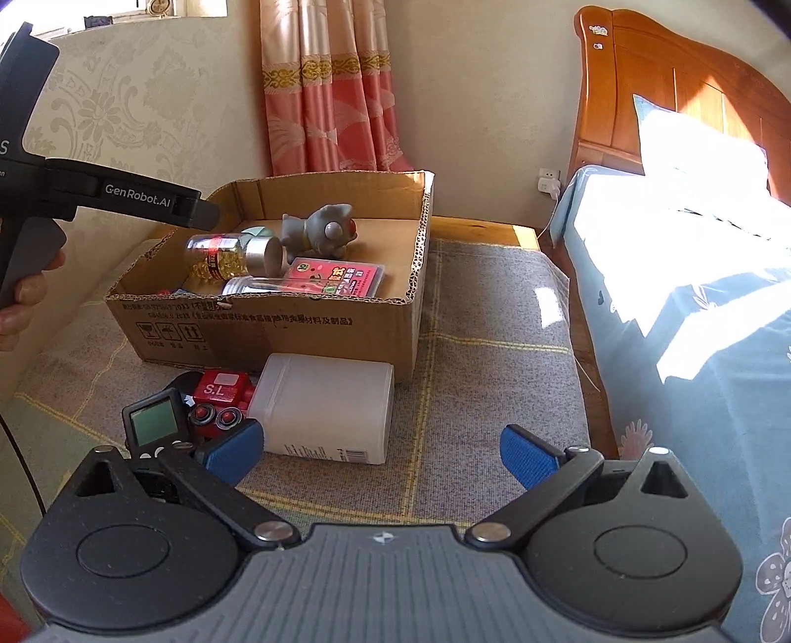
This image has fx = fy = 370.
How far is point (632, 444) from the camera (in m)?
0.581
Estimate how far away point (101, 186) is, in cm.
12.2
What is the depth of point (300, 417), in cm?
20.6
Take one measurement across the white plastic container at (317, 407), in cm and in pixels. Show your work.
Real size ≈ 6.4 cm
Opposite edges: (314, 458), (325, 357)
Size in the image = √((325 - 314)² + (458 - 357)²) = 102 px
